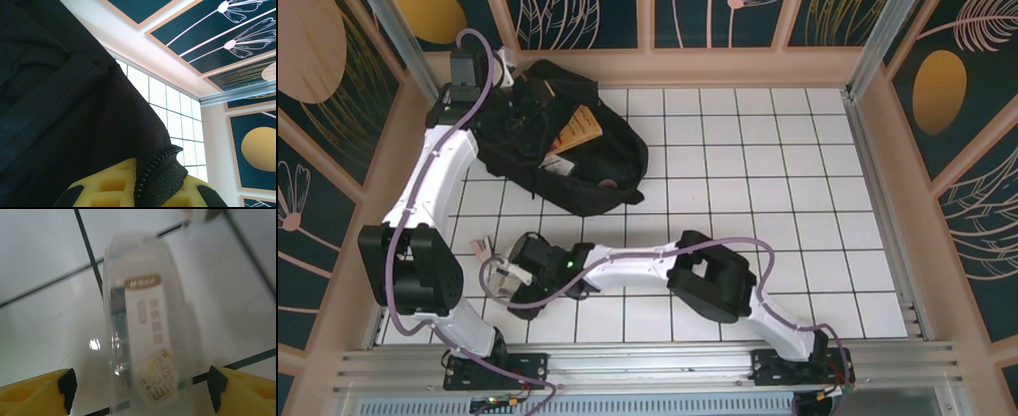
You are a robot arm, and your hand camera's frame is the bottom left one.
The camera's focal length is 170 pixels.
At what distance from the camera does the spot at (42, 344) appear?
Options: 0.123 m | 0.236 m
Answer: 0.123 m
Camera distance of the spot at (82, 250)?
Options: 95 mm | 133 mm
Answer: 133 mm
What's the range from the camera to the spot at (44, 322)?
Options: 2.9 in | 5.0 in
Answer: 5.0 in
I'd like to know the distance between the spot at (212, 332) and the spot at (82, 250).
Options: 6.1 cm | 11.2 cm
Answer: 11.2 cm
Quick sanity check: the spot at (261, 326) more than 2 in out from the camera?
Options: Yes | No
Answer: Yes
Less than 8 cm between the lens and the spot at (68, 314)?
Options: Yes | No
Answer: No
